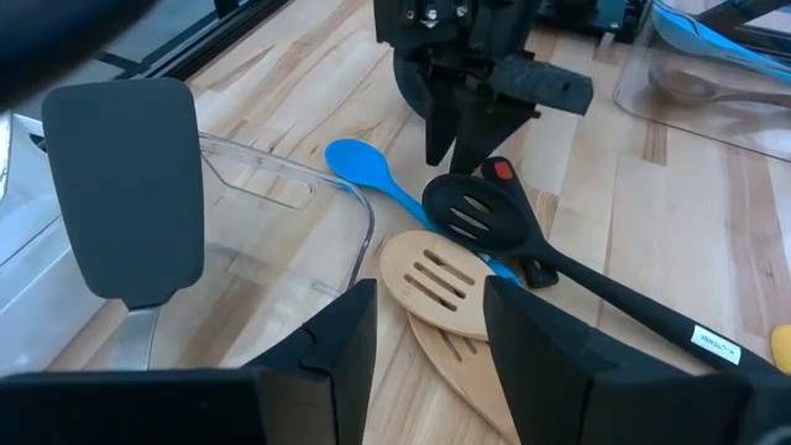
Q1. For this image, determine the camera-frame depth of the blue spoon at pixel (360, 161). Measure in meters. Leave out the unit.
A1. 0.346

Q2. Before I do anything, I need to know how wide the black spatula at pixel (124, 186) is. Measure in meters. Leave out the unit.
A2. 0.070

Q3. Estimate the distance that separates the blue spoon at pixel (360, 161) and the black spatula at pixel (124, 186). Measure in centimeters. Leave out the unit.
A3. 17.8

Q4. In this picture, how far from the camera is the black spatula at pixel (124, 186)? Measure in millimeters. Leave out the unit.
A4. 215

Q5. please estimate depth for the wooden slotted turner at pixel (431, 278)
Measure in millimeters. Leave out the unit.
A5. 277

